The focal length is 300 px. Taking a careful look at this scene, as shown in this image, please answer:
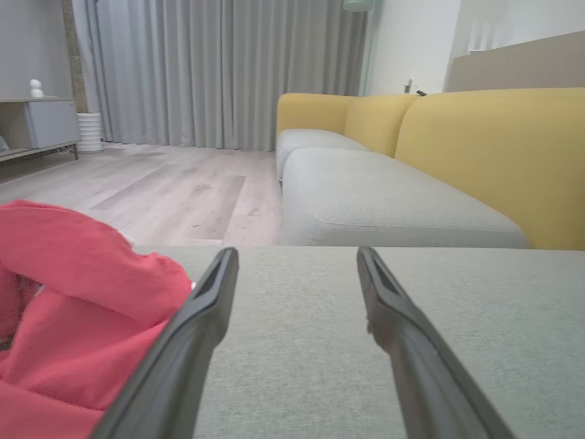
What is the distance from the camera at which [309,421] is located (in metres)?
0.183

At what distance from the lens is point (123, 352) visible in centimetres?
18.8

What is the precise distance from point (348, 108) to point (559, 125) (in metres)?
2.137

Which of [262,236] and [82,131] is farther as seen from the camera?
[82,131]

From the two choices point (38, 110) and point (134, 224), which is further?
point (38, 110)

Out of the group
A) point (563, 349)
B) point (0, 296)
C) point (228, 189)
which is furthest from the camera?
point (228, 189)

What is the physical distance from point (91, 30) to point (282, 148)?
2783 millimetres

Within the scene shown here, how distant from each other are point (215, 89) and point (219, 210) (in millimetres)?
2329

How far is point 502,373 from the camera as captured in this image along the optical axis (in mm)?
221

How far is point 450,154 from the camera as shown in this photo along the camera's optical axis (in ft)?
3.677

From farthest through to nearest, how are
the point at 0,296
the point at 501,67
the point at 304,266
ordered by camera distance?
the point at 501,67, the point at 304,266, the point at 0,296

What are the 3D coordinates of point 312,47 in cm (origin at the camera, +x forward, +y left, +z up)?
(332.6, -21.8, 189.7)

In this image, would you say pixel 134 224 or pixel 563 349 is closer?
pixel 563 349

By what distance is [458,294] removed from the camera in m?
0.321

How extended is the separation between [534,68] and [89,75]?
3.847m

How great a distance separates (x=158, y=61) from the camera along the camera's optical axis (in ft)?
10.739

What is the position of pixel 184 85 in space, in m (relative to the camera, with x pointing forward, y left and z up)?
(3.370, 1.200, 1.494)

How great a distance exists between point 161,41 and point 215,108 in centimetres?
85.4

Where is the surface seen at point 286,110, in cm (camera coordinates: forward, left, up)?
(291.6, 6.1, 105.0)

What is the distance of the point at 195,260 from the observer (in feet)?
1.261

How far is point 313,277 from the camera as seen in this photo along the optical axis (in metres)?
0.344

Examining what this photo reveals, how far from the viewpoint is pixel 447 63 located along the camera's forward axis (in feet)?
5.598

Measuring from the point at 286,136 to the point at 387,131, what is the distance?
799 mm
